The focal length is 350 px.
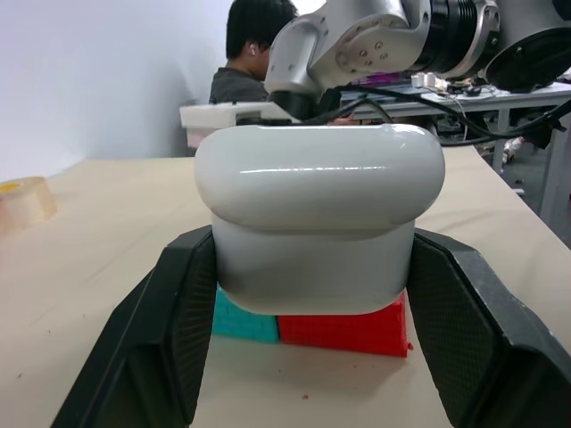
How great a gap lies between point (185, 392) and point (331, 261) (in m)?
0.041

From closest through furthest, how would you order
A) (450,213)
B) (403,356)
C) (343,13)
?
(403,356) → (343,13) → (450,213)

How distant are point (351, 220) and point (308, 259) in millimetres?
15

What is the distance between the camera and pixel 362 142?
0.249 ft

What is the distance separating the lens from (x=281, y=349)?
22.1 cm

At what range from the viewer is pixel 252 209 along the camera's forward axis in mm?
75

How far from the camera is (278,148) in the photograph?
77 millimetres

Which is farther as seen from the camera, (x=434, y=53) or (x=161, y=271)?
(x=434, y=53)

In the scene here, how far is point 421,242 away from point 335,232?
0.022 m

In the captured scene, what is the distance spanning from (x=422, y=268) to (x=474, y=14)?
0.253 metres

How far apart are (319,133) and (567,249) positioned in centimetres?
31.9

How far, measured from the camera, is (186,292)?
0.067m

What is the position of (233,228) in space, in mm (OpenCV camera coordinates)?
(-12, 3, 83)

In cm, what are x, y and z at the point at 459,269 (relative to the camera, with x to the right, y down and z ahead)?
(3.5, 1.1, 7.0)

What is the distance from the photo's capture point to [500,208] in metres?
0.375

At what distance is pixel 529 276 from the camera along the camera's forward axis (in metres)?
0.263

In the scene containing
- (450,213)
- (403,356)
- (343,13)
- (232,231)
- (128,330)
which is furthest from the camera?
(450,213)

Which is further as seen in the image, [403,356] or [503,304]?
[403,356]

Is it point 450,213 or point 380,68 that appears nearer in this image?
point 380,68

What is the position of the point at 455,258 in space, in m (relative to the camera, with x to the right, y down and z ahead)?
(0.036, 0.009, 0.073)

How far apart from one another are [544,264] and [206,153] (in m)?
0.304

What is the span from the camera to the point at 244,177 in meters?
0.074

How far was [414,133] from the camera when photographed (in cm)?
7.7
